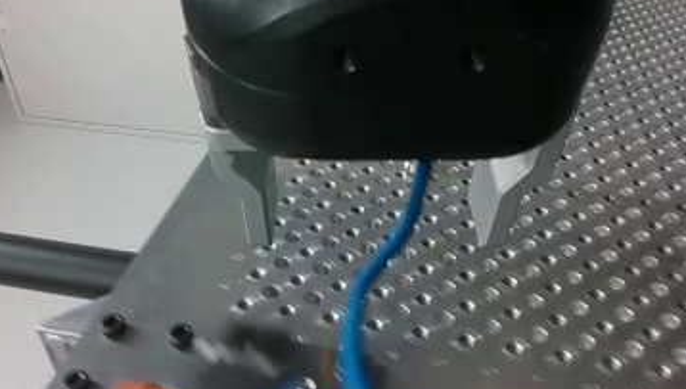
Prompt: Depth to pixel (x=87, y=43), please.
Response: 146.5 cm

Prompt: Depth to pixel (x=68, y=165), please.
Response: 149.6 cm

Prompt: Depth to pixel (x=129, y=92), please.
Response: 153.8 cm

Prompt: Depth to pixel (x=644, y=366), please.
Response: 24.5 cm

